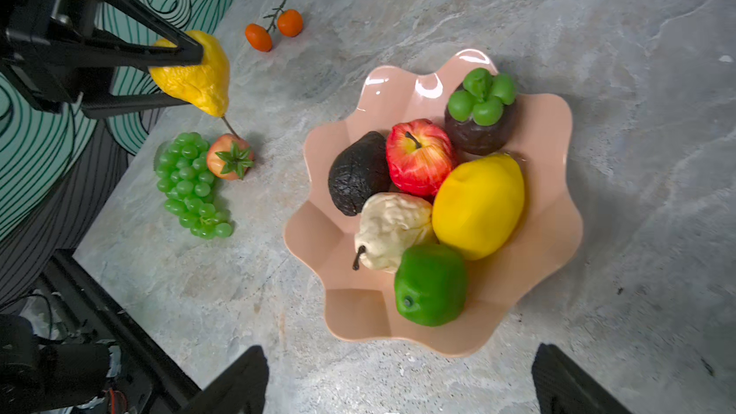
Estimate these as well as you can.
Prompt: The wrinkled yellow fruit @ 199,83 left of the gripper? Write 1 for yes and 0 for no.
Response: 1

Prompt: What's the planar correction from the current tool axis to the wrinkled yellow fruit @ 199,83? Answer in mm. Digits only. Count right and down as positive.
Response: -153, -54

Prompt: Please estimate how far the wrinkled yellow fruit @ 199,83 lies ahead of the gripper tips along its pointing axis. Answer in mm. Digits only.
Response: 181

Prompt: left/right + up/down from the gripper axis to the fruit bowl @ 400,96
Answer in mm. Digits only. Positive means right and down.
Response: 5, -31

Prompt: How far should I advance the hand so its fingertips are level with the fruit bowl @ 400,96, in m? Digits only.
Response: 0.258

